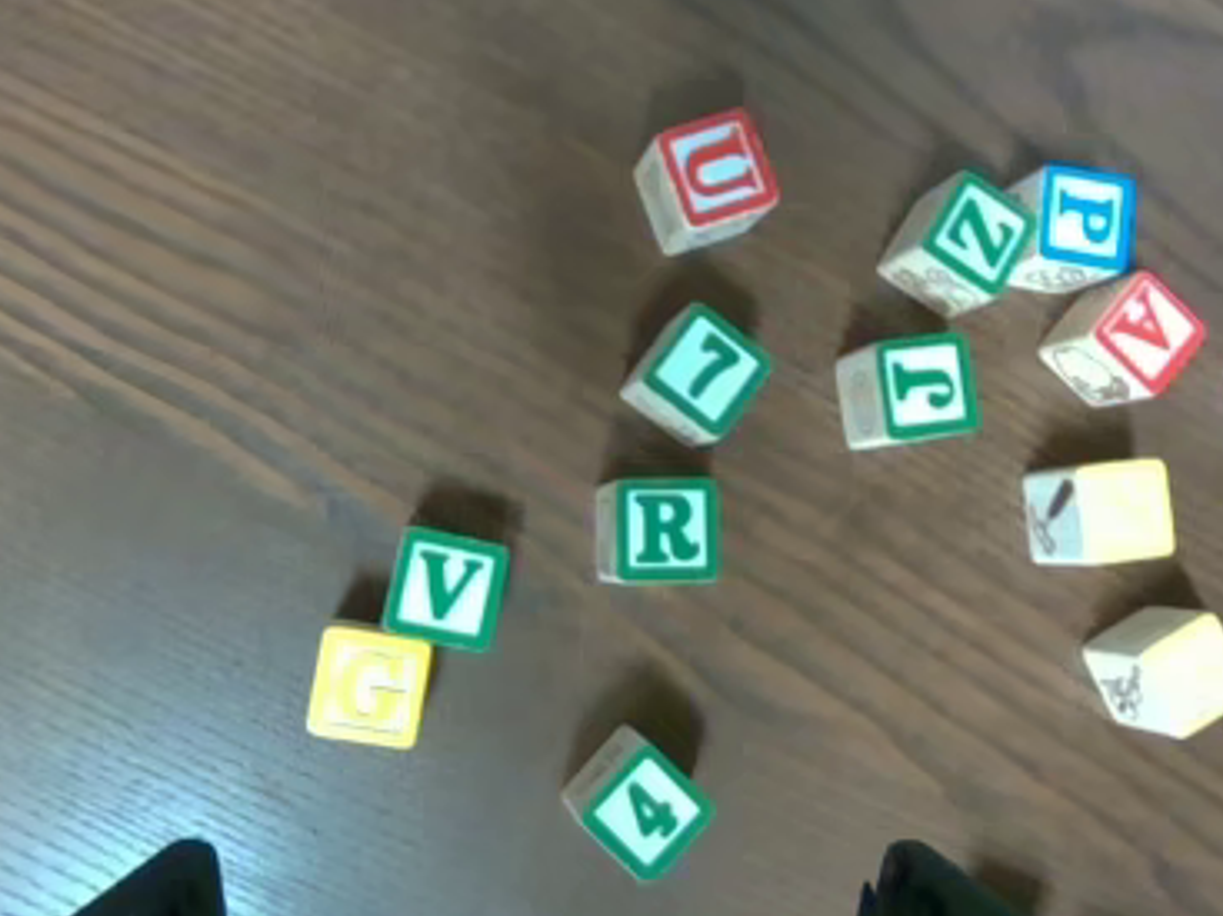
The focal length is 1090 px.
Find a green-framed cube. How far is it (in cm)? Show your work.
Pixel: (698, 381)
Edges: (664, 426), (733, 327)
Size in pixels = √((733 - 664)² + (426 - 327)²) = 121 px
Actual size ≈ 3.5 cm
Depth = focal length · actual size / size in pixels = 1090 · 3.5 / 121 = 31.5 cm
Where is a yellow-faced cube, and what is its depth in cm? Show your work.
Pixel: (364, 704)
Edges: (314, 677), (422, 697)
Size in pixels = √((422 - 314)² + (697 - 677)²) = 110 px
Actual size ≈ 3.0 cm
Depth = focal length · actual size / size in pixels = 1090 · 3.0 / 110 = 29.7 cm
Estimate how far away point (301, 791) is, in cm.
32.7
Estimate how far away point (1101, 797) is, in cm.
36.0
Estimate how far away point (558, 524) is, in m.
0.34
